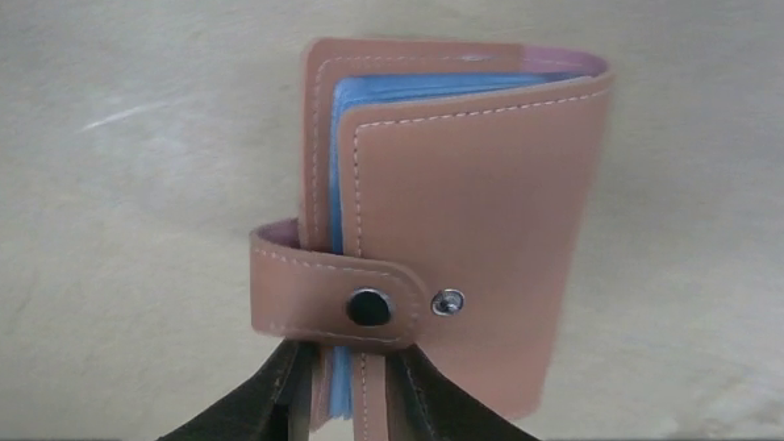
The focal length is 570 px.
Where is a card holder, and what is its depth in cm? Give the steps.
Location: (418, 258)
Endpoints: (300, 209), (567, 273)
Size in pixels = √((567 - 300)² + (273 - 209)²) = 275 px
Physical size ≈ 7.0 cm
Depth = focal length × physical size / size in pixels = 570 × 7.0 / 275 = 14.5 cm
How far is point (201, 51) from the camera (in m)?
0.147
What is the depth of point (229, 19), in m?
0.143
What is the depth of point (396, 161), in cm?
12.1
